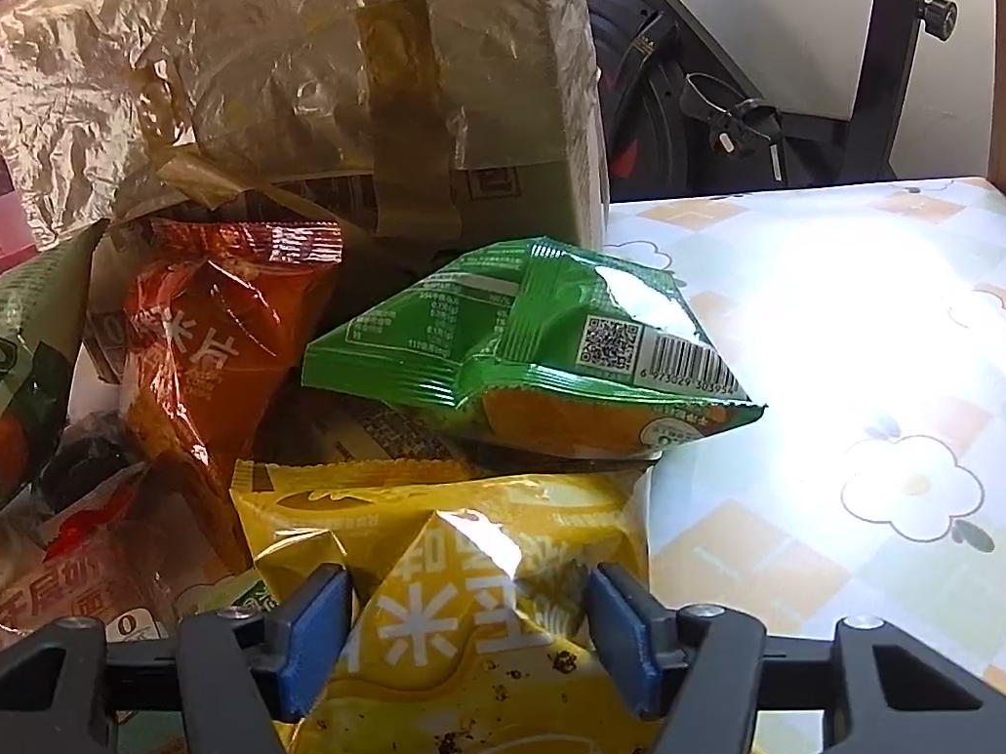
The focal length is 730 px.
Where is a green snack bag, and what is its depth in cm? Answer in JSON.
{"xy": [545, 345], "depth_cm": 19.2}
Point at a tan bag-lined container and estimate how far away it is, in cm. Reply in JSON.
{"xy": [372, 51], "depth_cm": 23.9}
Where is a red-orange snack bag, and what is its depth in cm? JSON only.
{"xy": [225, 305], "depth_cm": 24.6}
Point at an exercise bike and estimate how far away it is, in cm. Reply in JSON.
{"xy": [675, 142], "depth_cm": 105.5}
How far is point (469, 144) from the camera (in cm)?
25.4
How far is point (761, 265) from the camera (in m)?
0.35
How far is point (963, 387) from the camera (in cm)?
24.5
